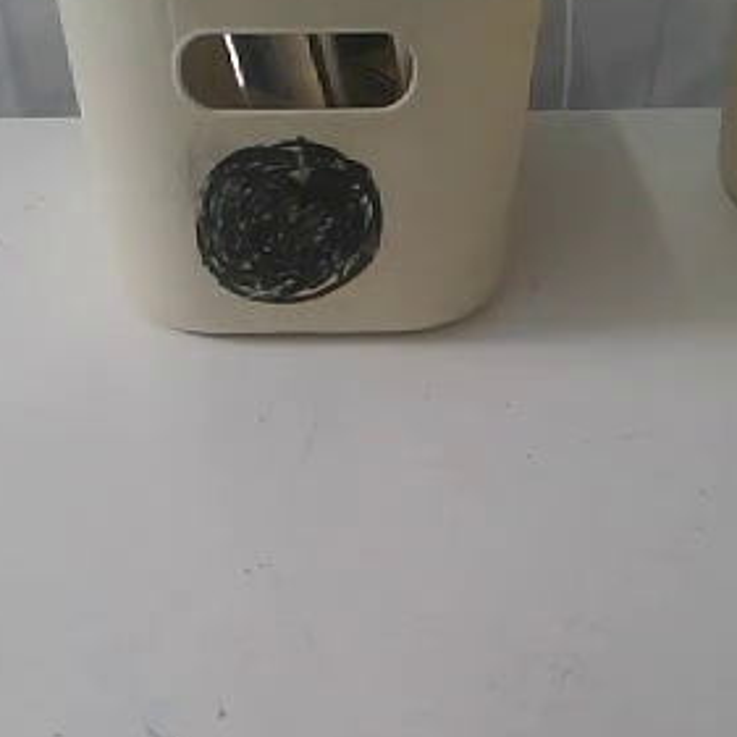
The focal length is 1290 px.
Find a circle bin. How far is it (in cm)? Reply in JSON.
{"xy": [260, 221], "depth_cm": 45.8}
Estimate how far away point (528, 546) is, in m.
0.40
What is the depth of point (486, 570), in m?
0.39
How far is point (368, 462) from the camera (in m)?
0.43
